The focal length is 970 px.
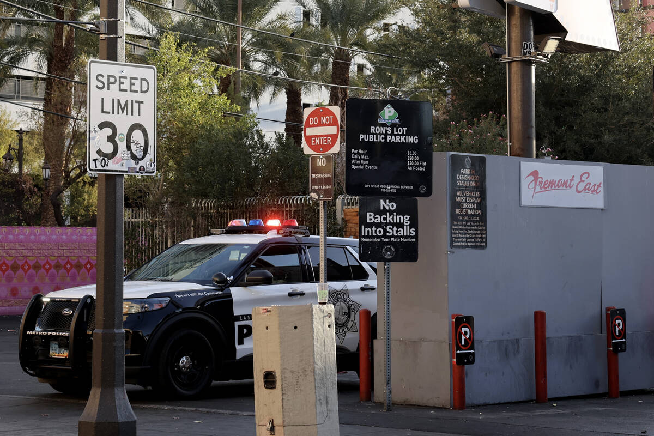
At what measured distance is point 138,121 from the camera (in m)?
8.14

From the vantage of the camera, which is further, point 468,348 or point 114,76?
point 468,348

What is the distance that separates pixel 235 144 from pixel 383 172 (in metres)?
15.4

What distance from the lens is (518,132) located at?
12422mm

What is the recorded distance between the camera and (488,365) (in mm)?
10461

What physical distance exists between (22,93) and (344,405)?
56.7m

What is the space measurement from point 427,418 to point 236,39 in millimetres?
32886

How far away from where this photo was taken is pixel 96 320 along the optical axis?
795 cm

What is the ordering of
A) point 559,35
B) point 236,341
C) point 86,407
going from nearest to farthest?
1. point 86,407
2. point 236,341
3. point 559,35

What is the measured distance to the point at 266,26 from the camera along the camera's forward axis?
39844 mm

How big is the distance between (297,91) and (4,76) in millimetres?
12020

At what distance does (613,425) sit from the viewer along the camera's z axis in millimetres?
9047

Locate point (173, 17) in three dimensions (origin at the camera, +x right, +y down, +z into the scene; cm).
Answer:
(-745, -975, 4719)

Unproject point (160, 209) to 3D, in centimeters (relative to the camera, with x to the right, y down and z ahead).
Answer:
(-449, -24, 2622)

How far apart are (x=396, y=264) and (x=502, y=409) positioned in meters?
1.92

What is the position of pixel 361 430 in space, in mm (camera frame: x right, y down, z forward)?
(305, 1908, 8711)

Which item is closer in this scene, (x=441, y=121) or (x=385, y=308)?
(x=385, y=308)

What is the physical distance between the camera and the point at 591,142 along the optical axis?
27.0 m

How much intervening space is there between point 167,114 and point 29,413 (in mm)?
21836

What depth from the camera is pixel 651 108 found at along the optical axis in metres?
27.7

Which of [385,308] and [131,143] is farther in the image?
[385,308]

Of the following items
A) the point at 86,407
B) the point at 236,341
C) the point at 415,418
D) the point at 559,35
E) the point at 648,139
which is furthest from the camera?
the point at 648,139

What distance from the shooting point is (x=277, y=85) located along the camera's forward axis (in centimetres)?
4178
